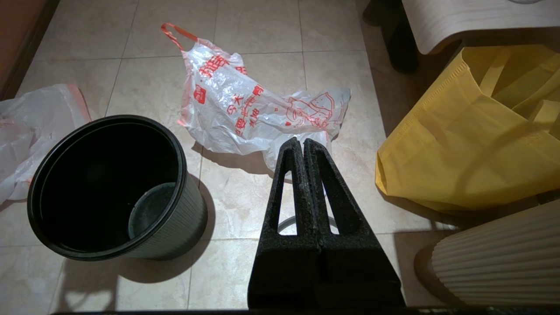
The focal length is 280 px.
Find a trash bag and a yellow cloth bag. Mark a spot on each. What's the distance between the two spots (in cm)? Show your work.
Trash bag: pixel (239, 119), depth ≈ 60.1 cm
Yellow cloth bag: pixel (469, 158), depth ≈ 49.8 cm
Offset in the image plane ≈ 43.4 cm
Depth offset = 60.1 - 49.8 = 10.3 cm
Total distance = sqrt(offset in the image plane^2 + depth offset^2) = sqrt(43.4^2 + 10.3^2) = 44.6 cm
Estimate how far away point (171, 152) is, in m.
0.570
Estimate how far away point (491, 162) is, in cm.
46.9
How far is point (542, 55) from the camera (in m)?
0.464
